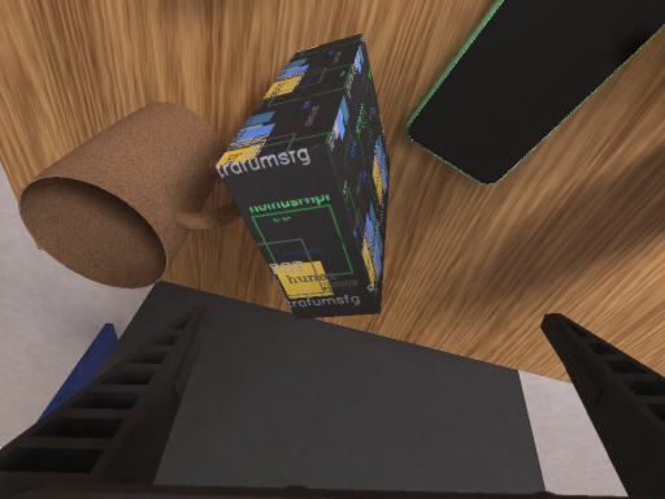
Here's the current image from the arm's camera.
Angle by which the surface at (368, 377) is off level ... 90°
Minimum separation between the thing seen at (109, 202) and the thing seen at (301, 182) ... 0.032 meters
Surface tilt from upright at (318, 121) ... 0°
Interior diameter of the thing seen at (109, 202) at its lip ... 0.076 meters
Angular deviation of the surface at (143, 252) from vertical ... 2°
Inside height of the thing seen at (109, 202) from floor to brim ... 0.099 meters
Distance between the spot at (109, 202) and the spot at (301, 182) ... 0.192 meters
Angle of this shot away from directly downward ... 43°
